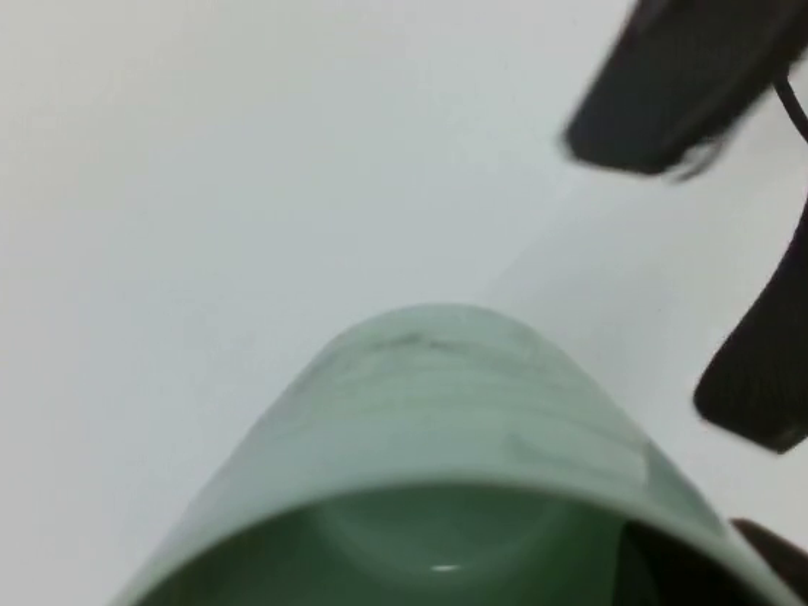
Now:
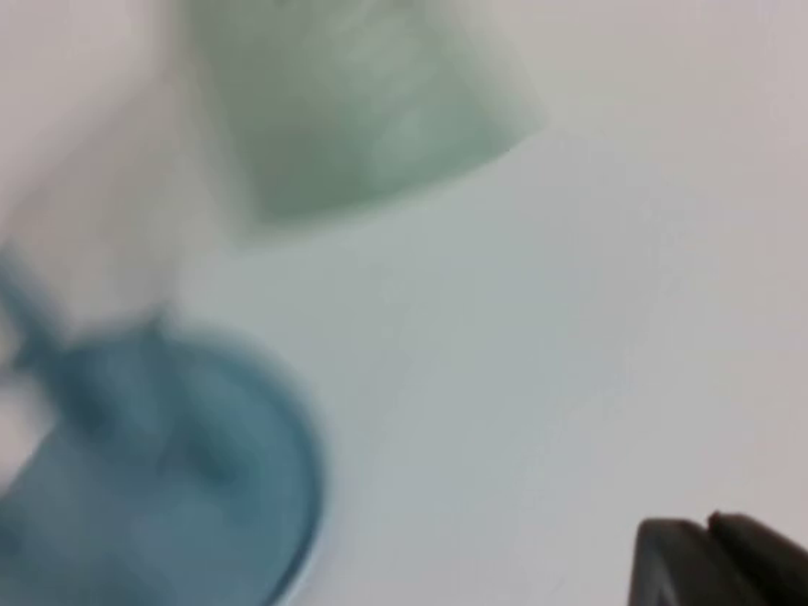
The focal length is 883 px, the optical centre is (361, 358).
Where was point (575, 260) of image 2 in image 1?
out of view
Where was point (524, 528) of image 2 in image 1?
out of view
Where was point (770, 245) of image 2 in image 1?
out of view
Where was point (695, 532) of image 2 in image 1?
on the gripper
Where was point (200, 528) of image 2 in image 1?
out of view
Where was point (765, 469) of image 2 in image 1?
out of view
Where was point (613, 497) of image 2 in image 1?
out of view
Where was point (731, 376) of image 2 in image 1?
out of view
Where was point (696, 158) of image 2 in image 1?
out of view
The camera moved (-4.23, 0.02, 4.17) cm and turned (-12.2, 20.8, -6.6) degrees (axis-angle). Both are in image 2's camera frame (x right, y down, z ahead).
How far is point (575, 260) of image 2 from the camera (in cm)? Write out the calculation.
Match in image 1: out of view, so can't triangulate
Depth by eye ≈ 44.9 cm
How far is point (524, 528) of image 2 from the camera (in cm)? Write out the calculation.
Match in image 1: out of view, so can't triangulate
Depth by eye ≈ 36.4 cm
